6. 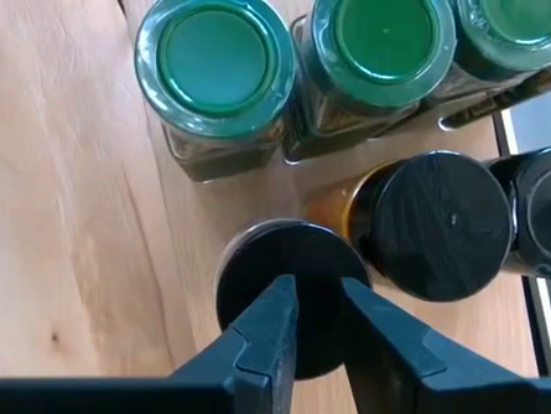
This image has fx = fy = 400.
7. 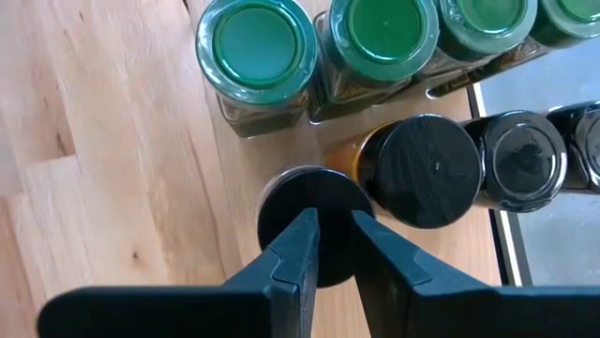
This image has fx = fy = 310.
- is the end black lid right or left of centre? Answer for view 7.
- Right
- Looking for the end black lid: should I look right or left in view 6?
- Right
